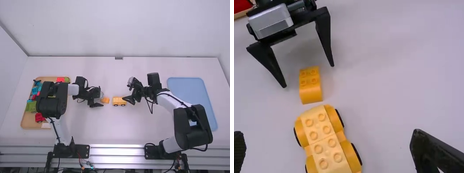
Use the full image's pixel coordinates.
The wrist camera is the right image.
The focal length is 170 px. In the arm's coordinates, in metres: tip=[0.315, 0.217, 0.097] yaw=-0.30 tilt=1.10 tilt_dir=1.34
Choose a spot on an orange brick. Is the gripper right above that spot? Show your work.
Orange brick: pixel (310, 87)
Where the gripper would land: (341, 168)
Offset right in the image ≈ -0.040 m
Offset up in the image ≈ 0.109 m
Image right, in the arm's axes = (cos(yaw), sin(yaw)) = (cos(-0.30), sin(-0.30)) = (0.955, -0.296)
Image up, in the arm's axes = (-sin(yaw), cos(yaw)) = (0.296, 0.955)
Move = offset right · image right + offset up · image up = -0.040 · (0.955, -0.296) + 0.109 · (0.296, 0.955) = (-0.006, 0.116) m
Target = tip + move = (0.315, 0.217) + (-0.006, 0.116) = (0.309, 0.333) m
Distance to move = √((-0.006)² + 0.116²) = 0.116 m
Lined up (within 0.02 m)? 0.116 ≥ 0.02, so no
